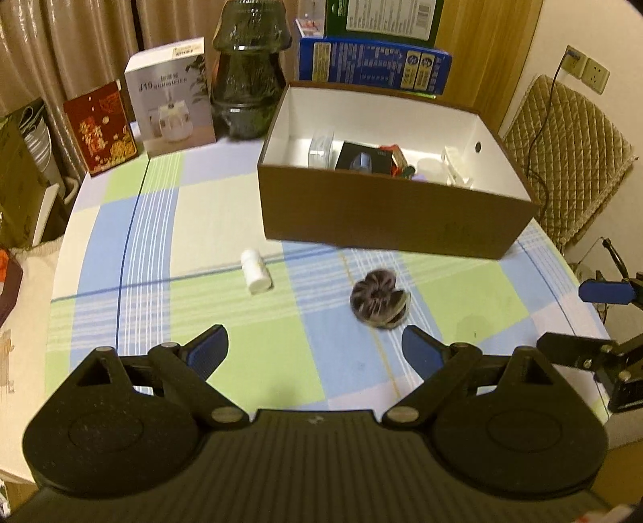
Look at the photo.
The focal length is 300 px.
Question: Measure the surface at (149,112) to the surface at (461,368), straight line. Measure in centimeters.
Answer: approx 53.0 centimeters

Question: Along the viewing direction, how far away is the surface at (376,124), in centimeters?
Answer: Around 48.1 centimeters.

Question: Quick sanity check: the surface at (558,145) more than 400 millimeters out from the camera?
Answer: yes

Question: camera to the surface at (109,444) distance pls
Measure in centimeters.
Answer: 4.2 centimeters or so.

